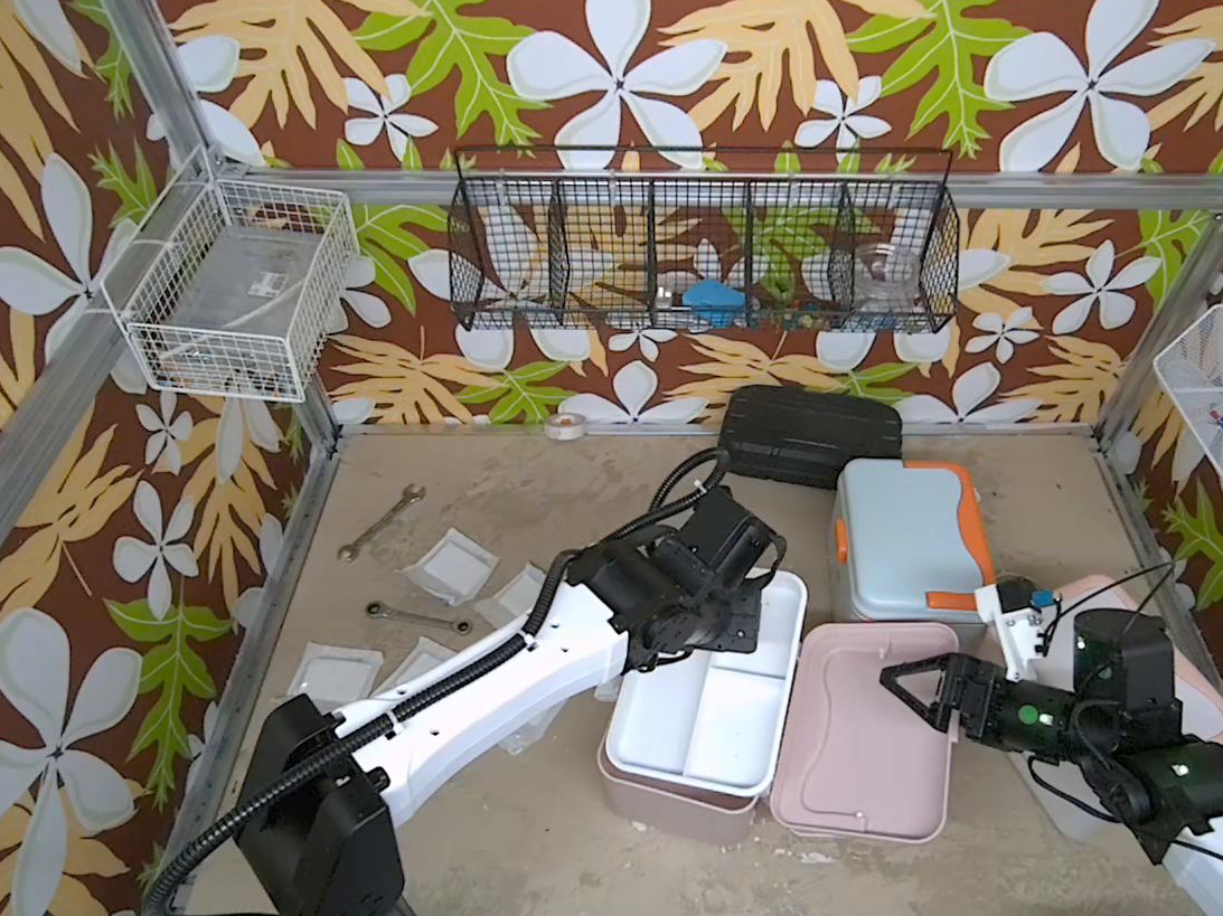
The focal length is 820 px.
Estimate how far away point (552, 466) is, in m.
1.194
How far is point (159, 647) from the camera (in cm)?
87.8
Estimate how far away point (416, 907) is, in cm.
81.9
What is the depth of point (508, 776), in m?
0.902
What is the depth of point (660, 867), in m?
0.845
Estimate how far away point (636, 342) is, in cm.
115.4
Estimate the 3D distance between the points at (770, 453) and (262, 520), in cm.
69.3
